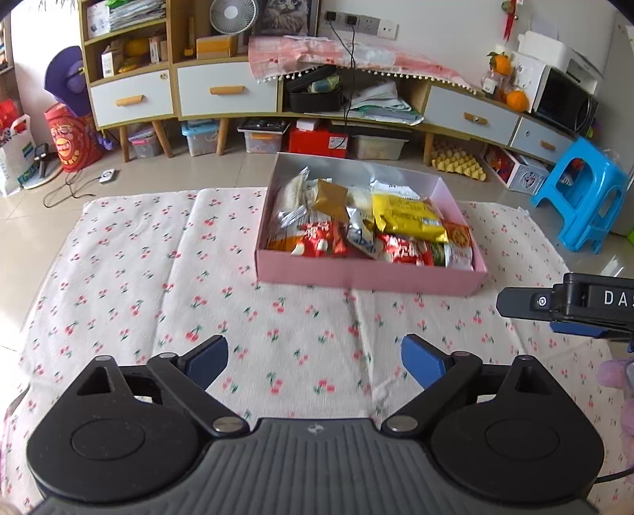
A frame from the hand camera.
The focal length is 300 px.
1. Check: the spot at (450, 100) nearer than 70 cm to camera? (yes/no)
No.
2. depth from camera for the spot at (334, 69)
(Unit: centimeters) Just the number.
83.8
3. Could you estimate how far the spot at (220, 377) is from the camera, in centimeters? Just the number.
23.0
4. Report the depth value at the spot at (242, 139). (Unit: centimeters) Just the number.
113.1
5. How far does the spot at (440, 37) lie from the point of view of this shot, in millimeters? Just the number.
906
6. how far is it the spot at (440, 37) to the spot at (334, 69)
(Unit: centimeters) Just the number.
59.4
